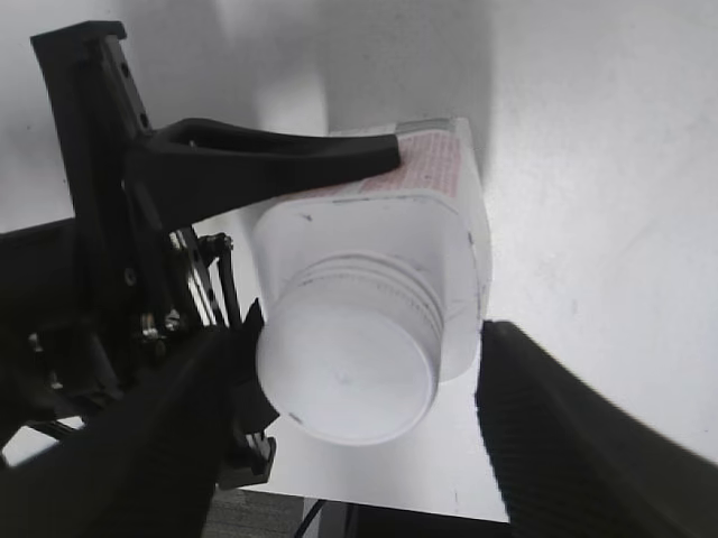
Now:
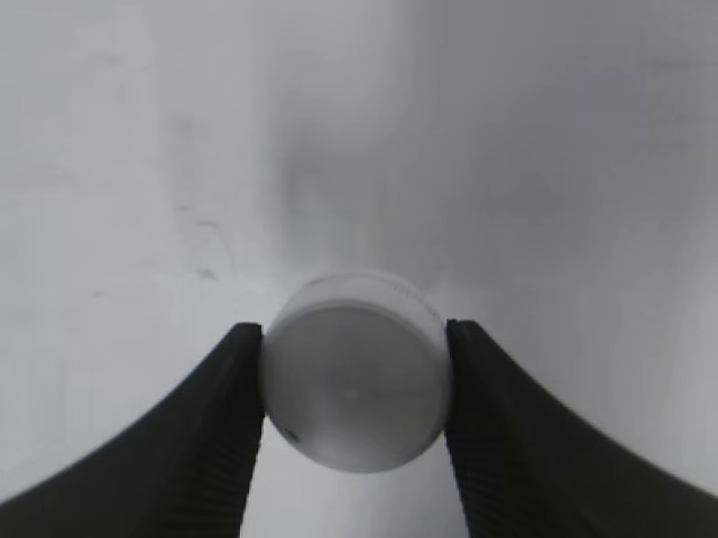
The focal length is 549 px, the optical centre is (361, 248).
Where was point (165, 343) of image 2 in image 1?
out of view
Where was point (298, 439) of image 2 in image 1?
moved
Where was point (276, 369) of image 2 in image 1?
moved
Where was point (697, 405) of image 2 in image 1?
out of view
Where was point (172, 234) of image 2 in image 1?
out of view
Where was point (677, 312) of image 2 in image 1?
out of view
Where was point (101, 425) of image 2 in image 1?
out of view
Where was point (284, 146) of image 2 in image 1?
out of view
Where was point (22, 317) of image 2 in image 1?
out of view
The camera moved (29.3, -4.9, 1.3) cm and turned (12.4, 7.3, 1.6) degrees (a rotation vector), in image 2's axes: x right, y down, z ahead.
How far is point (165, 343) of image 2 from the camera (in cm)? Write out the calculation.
In image 1: out of view, so can't triangulate
Depth by eye: about 15.6 cm
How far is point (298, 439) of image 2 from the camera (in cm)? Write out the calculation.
In image 1: it moved, so can't triangulate
Depth by eye: about 11.2 cm
